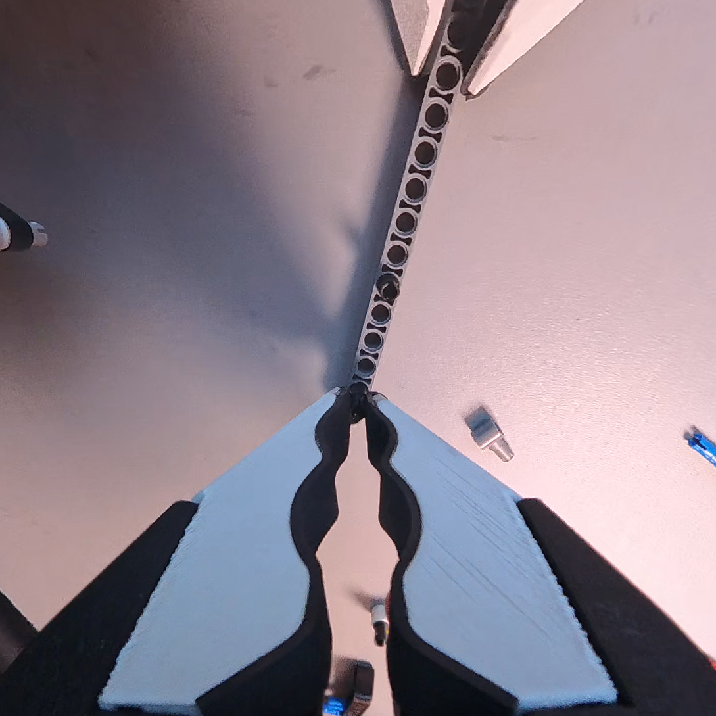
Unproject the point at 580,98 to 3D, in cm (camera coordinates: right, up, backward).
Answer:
(5.4, 6.0, -14.1)

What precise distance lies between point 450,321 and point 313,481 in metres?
0.078

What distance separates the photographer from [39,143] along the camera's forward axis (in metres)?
0.147

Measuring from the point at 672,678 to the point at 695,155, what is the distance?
13.1 cm

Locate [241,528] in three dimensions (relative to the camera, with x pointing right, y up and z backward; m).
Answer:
(-0.020, -0.029, -0.086)

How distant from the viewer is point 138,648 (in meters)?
0.064

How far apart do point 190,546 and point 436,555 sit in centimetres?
4.0

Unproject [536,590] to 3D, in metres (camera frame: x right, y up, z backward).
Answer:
(0.026, -0.035, -0.073)

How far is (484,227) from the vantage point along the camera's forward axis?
0.495 feet

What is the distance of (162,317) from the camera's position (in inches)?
6.37

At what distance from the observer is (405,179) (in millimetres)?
143

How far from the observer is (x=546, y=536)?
0.084m

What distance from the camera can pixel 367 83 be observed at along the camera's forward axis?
0.464 feet

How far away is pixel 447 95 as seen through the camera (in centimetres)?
13.8

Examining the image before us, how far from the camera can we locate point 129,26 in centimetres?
13.9
